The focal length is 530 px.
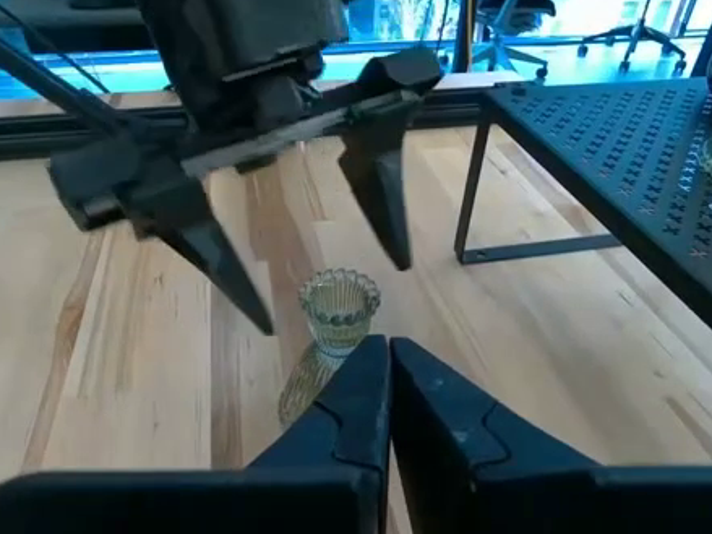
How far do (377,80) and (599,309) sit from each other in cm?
24.3

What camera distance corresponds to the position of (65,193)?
190 millimetres

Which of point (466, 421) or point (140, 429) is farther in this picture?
point (140, 429)

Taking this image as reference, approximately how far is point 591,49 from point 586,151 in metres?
3.34

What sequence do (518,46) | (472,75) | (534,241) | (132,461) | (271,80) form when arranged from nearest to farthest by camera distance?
(271,80) < (132,461) < (534,241) < (472,75) < (518,46)

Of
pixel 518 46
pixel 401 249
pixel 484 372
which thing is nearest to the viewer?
pixel 401 249

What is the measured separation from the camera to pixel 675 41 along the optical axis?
10.634 feet

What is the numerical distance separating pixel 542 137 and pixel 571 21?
3.26 m

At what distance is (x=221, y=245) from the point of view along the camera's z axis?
0.22m

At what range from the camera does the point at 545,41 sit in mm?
2976

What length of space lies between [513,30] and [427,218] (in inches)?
112.34

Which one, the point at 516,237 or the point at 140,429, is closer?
the point at 140,429

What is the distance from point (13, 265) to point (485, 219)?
392 millimetres

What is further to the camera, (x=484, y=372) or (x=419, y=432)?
(x=484, y=372)

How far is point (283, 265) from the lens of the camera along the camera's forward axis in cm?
41.6

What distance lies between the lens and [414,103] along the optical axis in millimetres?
249

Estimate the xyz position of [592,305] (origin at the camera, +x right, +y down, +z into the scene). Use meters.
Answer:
(0.171, 0.028, 0.385)

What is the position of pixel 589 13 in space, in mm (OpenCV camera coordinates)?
(1350, -1463, 3055)

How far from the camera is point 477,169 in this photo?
0.37m

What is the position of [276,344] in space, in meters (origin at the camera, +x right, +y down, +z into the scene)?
(-0.052, 0.051, 0.347)

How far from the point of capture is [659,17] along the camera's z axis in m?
3.21

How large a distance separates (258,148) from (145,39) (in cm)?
70.2

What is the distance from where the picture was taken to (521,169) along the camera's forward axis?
0.55m
